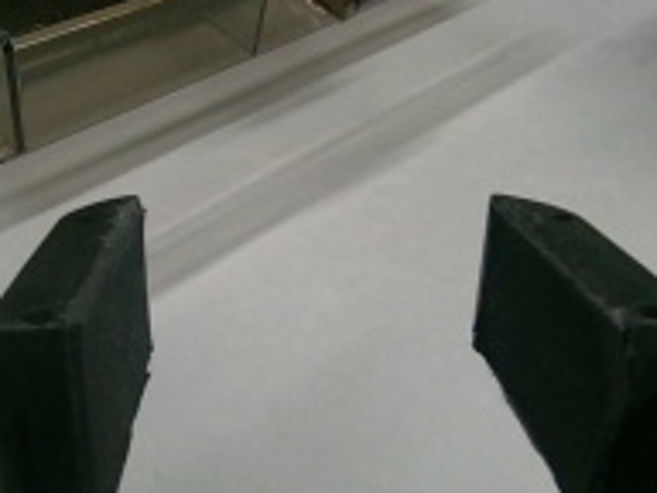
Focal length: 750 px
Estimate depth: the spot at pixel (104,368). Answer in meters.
The depth is 0.08 m.
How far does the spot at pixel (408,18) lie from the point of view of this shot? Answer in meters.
I'd estimate 0.31 m.
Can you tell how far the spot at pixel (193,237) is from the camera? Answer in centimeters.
Its depth is about 20 cm.
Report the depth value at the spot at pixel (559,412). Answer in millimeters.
91 mm.
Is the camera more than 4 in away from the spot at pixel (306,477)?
yes
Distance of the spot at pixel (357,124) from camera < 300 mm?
yes
